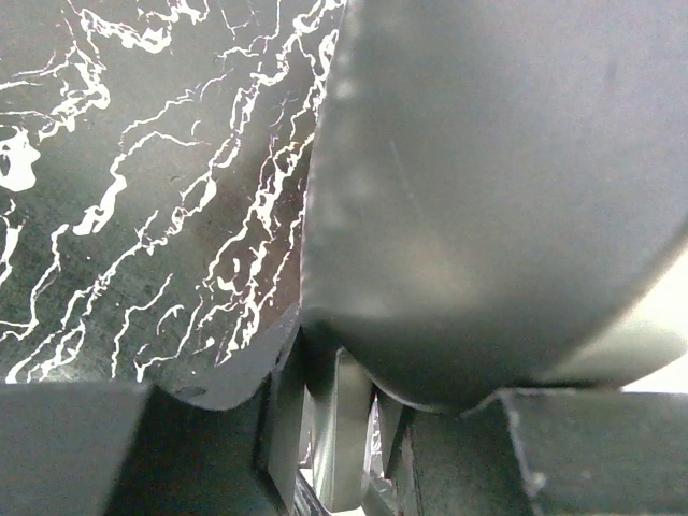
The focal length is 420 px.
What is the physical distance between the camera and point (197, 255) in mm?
333

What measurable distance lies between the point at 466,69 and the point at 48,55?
0.321 meters

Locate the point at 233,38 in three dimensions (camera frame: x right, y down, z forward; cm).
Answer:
(-10.4, -20.9, 38.8)

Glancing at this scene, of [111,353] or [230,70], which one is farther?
[230,70]

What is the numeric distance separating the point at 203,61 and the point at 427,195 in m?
0.364

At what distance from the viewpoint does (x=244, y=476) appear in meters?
0.066

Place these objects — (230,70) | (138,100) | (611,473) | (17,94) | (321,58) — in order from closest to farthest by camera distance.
(611,473) < (17,94) < (138,100) < (230,70) < (321,58)

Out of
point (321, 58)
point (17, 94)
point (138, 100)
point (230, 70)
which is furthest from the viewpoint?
point (321, 58)

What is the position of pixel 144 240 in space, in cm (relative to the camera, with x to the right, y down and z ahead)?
(-14.6, -1.6, 30.3)

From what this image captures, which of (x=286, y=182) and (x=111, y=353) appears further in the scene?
(x=286, y=182)

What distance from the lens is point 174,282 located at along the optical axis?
0.316 meters

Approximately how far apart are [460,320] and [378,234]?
21mm

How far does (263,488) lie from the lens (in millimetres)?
77

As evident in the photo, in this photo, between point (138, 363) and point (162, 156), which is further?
point (162, 156)

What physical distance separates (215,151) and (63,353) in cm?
19.3

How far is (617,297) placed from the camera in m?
0.049

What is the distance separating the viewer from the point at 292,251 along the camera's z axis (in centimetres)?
40.7

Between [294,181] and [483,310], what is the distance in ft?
1.239

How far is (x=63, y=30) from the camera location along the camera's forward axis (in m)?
0.282

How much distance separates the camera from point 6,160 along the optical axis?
0.819 ft

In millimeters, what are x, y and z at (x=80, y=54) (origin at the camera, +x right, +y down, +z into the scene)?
(-184, -144, 288)

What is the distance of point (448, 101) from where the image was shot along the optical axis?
2.45 inches

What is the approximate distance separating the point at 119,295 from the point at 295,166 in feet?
0.691
